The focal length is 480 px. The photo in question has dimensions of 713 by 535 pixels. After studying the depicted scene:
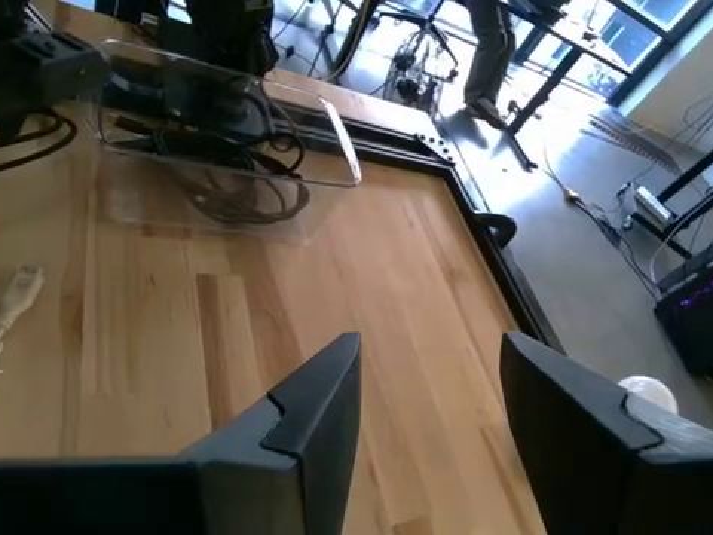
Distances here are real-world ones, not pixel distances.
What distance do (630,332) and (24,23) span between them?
276.0cm

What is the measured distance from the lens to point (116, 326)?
0.398 m

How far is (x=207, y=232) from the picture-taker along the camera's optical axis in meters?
0.498

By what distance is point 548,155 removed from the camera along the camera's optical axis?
3.418m

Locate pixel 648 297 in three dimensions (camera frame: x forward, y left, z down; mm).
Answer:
(2798, -1786, 187)

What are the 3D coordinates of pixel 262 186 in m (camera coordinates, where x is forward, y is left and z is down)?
(0.463, 0.088, -0.077)

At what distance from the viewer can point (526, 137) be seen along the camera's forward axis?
344.4 centimetres

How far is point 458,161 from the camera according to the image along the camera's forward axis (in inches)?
31.85

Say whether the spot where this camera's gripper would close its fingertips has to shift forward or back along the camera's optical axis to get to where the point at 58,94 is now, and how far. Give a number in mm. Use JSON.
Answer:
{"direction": "forward", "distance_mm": 192}

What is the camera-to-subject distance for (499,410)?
52.5 cm

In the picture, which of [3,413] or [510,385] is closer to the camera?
[510,385]

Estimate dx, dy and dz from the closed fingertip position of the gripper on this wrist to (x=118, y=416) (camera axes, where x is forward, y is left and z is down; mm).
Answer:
(250, 190, 89)

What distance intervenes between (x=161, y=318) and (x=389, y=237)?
12.01 inches

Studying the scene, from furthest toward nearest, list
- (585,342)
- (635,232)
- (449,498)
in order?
(635,232) → (585,342) → (449,498)

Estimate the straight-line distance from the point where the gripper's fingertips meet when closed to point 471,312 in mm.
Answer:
516

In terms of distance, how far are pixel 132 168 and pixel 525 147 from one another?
3280mm

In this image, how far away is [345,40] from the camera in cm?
285.4

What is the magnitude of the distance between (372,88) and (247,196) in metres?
2.555

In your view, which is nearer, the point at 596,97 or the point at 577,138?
the point at 577,138

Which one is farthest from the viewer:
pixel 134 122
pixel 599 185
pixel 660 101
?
pixel 660 101

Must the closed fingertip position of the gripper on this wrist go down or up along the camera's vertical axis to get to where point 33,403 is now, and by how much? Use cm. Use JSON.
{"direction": "down", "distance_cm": 7.4}

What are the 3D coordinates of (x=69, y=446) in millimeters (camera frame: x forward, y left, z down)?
(334, 191, 120)

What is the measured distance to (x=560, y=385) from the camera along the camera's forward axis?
0.244ft

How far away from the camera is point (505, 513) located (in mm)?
446

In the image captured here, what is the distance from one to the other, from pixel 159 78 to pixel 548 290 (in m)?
2.168

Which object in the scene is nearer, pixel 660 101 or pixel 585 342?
pixel 585 342

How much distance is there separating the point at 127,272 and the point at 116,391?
110mm
